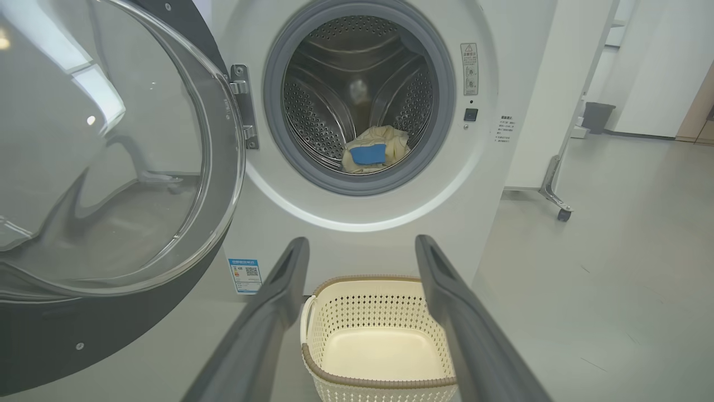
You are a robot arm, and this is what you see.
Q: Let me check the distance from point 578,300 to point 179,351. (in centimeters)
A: 98.9 centimetres.
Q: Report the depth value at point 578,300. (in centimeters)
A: 72.6 centimetres.
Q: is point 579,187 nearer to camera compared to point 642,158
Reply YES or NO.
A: YES.
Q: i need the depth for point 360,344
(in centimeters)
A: 57.5 centimetres.
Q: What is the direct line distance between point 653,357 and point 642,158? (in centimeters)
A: 237.2 centimetres.
